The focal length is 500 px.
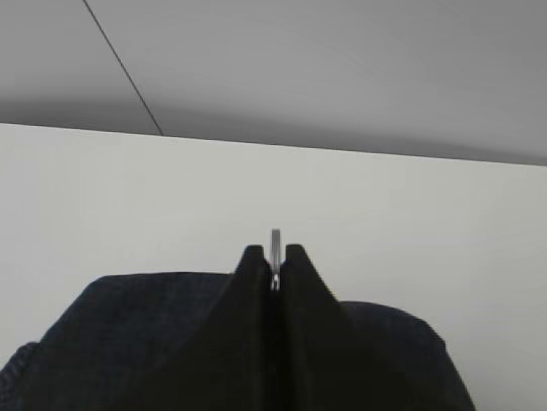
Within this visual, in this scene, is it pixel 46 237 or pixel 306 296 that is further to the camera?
pixel 46 237

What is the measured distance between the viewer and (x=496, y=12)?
0.353 m

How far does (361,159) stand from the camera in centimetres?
45.5

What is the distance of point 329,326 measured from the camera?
0.279ft

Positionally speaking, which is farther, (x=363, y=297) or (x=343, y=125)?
(x=343, y=125)

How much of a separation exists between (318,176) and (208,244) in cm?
11.6

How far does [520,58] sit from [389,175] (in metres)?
0.136

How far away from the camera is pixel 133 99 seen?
0.578m

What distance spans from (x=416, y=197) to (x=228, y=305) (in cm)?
34.7

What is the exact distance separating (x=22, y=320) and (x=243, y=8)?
32.2cm

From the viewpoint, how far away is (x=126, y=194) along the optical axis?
0.500 meters

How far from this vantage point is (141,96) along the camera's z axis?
568mm

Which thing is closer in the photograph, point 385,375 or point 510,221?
point 385,375

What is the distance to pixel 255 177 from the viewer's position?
1.555 ft

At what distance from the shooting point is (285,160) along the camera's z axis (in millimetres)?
479

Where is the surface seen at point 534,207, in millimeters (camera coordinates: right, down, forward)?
(198, 1, 380)

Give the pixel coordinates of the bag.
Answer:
[124,357]

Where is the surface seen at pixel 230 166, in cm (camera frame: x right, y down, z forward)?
(-4.2, -3.8, 49.1)
